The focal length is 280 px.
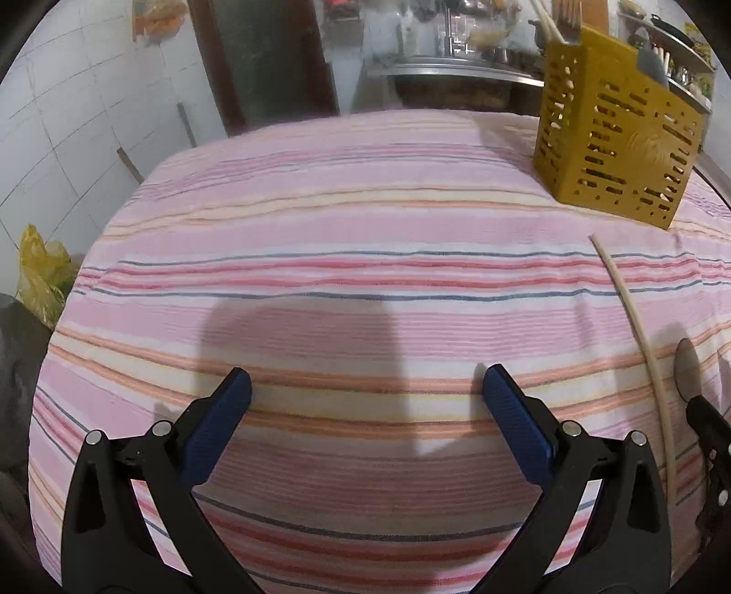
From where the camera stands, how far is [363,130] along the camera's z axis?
0.27 m

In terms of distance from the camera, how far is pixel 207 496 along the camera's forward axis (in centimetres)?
8.2

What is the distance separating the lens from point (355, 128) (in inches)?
10.98

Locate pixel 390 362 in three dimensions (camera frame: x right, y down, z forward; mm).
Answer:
(11, 30, 117)

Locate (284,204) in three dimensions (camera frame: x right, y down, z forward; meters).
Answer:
(-0.060, -0.065, 0.196)

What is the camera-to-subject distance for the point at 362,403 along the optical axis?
0.352 feet

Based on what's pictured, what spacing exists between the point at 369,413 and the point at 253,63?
162.6cm

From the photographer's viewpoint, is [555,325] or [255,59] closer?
[555,325]

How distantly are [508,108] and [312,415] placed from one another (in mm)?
1188

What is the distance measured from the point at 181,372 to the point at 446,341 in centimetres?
13.2

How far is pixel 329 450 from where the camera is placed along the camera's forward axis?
0.315 feet

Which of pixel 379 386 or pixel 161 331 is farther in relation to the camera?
pixel 161 331

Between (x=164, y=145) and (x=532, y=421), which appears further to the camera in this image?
(x=164, y=145)

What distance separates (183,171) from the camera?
281mm

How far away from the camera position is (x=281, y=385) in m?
0.11

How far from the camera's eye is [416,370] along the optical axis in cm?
11.4

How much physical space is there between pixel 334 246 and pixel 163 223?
0.18m

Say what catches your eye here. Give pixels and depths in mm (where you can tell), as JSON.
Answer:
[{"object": "holder", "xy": [616, 136]}, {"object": "yellow bag", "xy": [39, 270]}, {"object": "pink striped tablecloth", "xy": [343, 255], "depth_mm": 157}, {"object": "chopstick", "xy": [640, 329]}]
